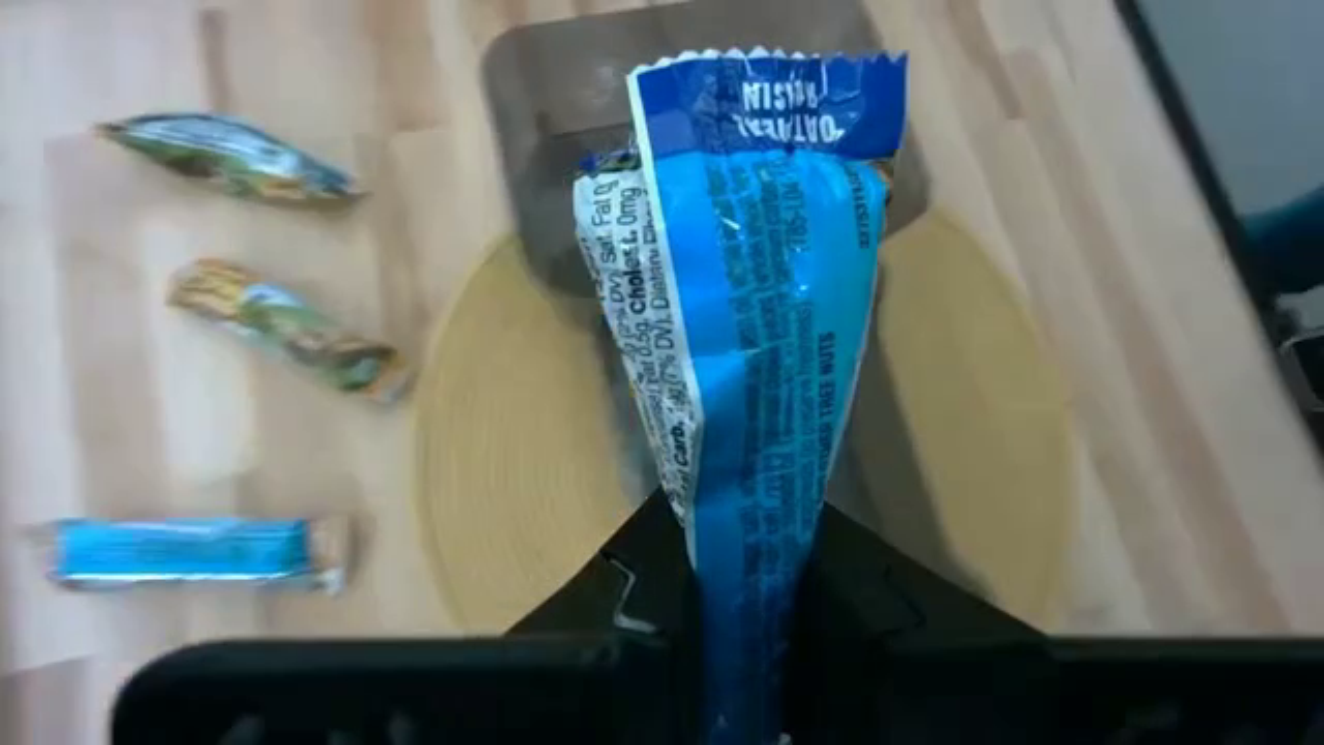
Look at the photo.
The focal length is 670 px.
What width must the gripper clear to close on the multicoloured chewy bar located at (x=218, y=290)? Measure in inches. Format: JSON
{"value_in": 1.1}
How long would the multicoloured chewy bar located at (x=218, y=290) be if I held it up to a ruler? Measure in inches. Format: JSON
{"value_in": 5.2}
